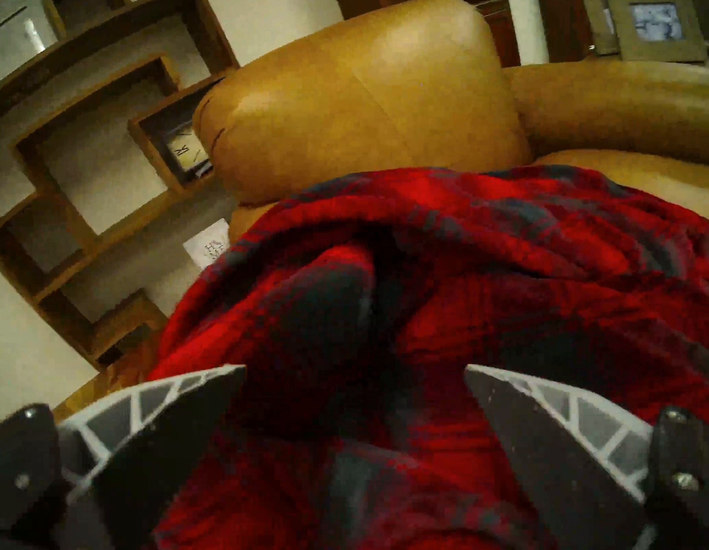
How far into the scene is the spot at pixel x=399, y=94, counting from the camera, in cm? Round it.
64 cm
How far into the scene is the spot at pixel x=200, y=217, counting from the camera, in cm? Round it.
151 cm
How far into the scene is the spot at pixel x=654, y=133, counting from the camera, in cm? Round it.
58 cm
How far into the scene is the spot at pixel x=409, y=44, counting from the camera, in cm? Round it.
67 cm
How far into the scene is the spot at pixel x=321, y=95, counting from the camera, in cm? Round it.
60 cm
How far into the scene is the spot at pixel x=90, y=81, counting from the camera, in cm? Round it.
109 cm
